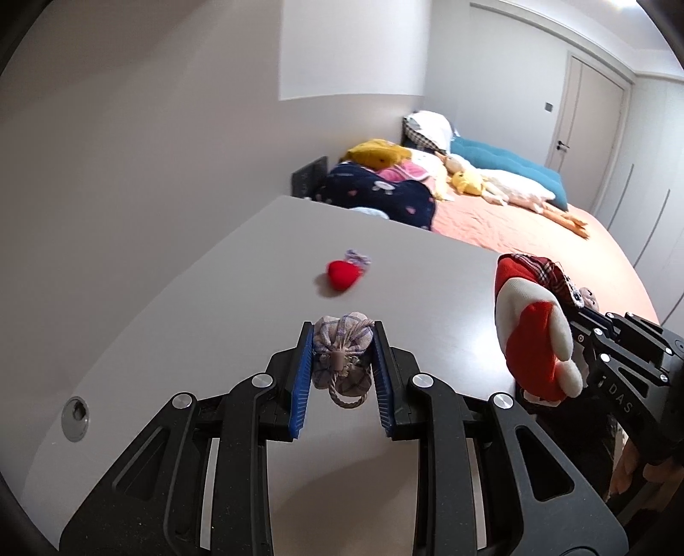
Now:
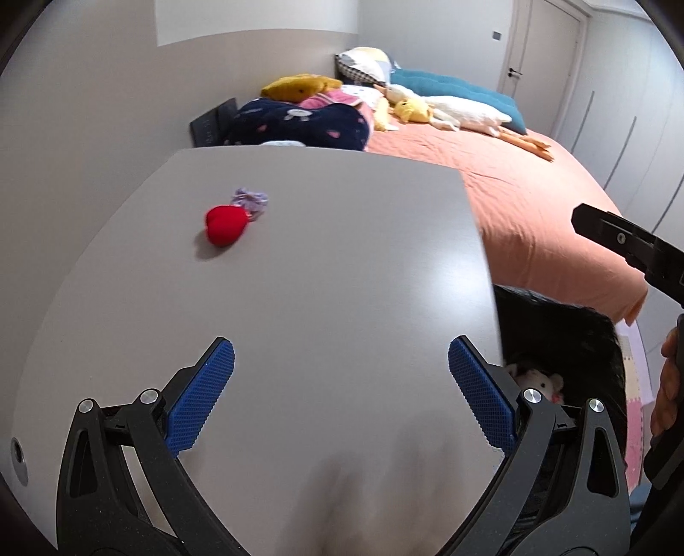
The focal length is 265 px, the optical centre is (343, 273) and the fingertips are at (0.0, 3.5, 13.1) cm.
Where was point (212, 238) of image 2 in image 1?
[334, 283]
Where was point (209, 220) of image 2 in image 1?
[331, 270]
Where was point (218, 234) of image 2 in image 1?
[339, 282]
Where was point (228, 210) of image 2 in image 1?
[345, 265]
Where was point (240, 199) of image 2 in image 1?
[352, 258]
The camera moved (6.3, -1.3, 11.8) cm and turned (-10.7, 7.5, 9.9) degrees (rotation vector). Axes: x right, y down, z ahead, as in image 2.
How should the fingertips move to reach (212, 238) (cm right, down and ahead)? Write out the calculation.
In image 1: (334, 283)
Lens distortion: too large to triangulate
Depth by eye ≈ 22.8 cm
Right of the camera ≈ -12.4 cm
Down from the camera ≈ -3.4 cm
From the fingertips = (right, down, depth) - fingertips = (-12.4, -3.4, 22.8) - (0.0, 3.5, 13.1) = (-12.4, -6.9, 9.7) cm
Between the fingers? no
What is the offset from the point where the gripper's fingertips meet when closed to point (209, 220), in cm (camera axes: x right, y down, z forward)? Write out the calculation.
In image 1: (331, 270)
Lens distortion: too large to triangulate
Depth by eye ≈ 23.1 cm
Right of the camera ≈ -13.1 cm
Down from the camera ≈ -5.2 cm
From the fingertips = (right, down, depth) - fingertips = (-13.1, -5.2, 23.1) - (0.0, 3.5, 13.1) = (-13.1, -8.7, 10.0) cm
Between the fingers? no
